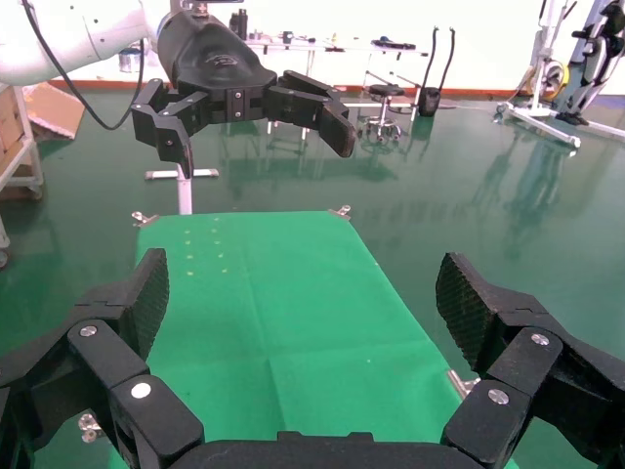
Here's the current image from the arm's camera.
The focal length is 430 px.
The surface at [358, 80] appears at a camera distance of 4.49 m.
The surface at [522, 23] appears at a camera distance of 4.86 m.
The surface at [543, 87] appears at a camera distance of 4.73 m.
